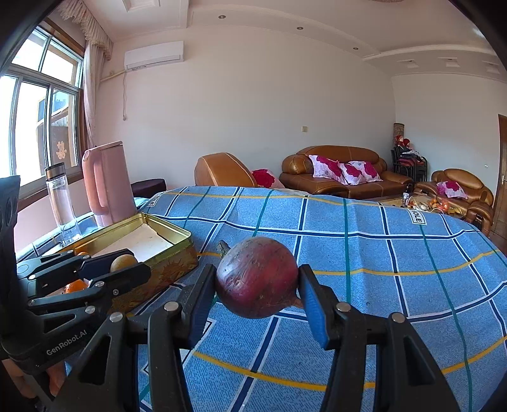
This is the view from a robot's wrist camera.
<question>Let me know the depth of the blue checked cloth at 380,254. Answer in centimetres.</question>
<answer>25.1 cm</answer>
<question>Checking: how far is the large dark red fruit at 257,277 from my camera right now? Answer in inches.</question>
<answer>3.7 in</answer>
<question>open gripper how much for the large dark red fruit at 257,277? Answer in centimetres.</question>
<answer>4.7 cm</answer>
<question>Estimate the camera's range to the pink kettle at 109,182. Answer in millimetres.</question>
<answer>386 mm</answer>
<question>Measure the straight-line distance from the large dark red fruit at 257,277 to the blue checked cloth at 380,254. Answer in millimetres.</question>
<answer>248 mm</answer>
